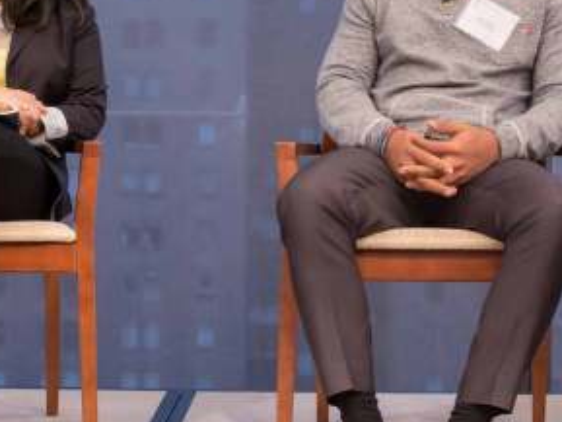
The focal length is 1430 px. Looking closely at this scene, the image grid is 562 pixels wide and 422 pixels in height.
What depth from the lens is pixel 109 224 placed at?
3.88 metres

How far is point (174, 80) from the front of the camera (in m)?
3.85

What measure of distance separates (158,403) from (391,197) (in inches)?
37.0

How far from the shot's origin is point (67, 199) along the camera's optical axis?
3.02 metres

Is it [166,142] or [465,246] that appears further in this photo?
[166,142]

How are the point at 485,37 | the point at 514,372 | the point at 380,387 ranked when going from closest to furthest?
the point at 514,372, the point at 485,37, the point at 380,387

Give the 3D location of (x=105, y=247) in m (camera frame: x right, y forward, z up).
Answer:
(-0.47, 3.89, -0.10)

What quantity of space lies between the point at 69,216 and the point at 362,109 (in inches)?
28.8

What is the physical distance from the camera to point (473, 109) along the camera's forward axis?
9.81 feet

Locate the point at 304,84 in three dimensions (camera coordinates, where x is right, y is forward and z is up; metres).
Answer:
(0.06, 3.84, 0.34)

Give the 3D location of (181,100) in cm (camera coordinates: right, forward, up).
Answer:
(-27, 385, 30)

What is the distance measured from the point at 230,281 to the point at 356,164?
1130mm

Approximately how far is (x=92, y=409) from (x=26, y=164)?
1.62ft

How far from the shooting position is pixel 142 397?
3.53m

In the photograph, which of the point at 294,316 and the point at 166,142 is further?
the point at 166,142

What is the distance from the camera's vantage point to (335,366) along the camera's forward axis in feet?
8.42

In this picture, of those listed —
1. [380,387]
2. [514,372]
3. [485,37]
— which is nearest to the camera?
[514,372]

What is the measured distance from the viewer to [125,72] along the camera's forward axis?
3845 millimetres

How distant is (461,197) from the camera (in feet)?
9.25

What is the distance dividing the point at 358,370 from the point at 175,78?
4.88 feet

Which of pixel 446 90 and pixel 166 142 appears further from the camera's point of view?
pixel 166 142

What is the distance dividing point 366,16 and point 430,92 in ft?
0.82

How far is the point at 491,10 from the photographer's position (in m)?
3.03
